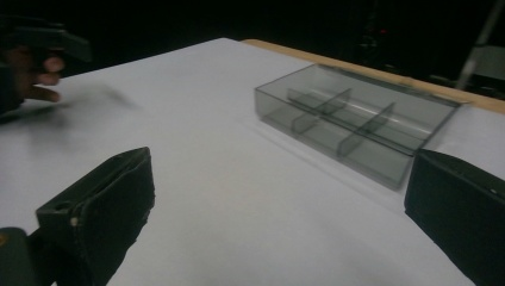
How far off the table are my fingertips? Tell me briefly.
The tips are 10.5 cm up.
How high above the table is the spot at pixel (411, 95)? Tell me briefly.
It's 4.0 cm up.
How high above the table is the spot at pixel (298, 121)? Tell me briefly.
Its height is 2.9 cm.
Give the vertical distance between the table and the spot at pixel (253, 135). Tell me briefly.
It's 0.0 cm up.
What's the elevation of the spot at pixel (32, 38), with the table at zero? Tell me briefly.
Its height is 10.7 cm.
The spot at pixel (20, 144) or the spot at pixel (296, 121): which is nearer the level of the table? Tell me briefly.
It's the spot at pixel (20, 144).
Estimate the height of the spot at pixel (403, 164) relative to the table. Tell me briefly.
Its height is 3.5 cm.
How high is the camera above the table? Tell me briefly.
It's 17.7 cm up.
